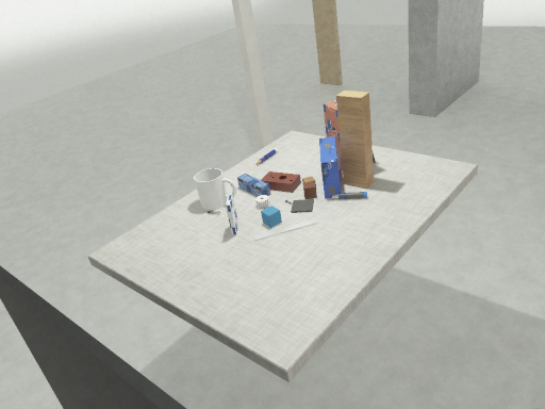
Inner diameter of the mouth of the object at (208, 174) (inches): 2.8
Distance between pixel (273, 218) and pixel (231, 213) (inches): 4.0
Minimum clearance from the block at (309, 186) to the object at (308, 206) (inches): 0.4
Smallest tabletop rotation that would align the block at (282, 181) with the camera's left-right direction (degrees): 28
